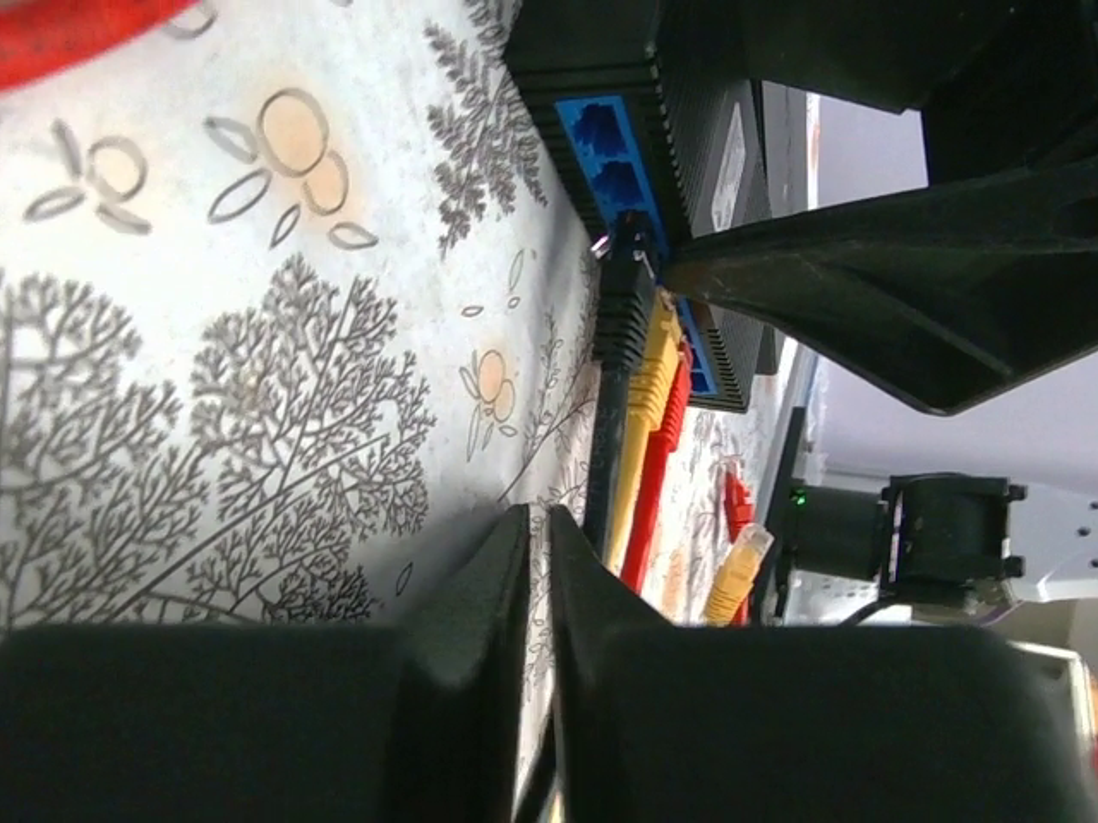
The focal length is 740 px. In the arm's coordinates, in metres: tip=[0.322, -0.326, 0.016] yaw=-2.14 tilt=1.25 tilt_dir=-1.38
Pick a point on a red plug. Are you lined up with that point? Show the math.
Red plug: pixel (664, 438)
Spot straight below the gripper: (538, 512)
Error right in the image ≈ 0.045 m
Error up in the image ≈ 0.008 m
Image right, in the arm's axes = (cos(yaw), sin(yaw)) = (cos(-2.14), sin(-2.14)) = (-0.539, -0.842)
Image up, in the arm's axes = (-sin(yaw), cos(yaw)) = (0.842, -0.539)
Move = error right * image right + error up * image up = 0.045 * (-0.539, -0.842) + 0.008 * (0.842, -0.539) = (-0.018, -0.042) m
Target = tip + move = (0.322, -0.326) + (-0.018, -0.042) = (0.304, -0.368) m
Length of the move = sqrt((-0.018)^2 + (-0.042)^2) = 0.046 m
Lined up (within 0.02 m)? 0.046 >= 0.02, so no
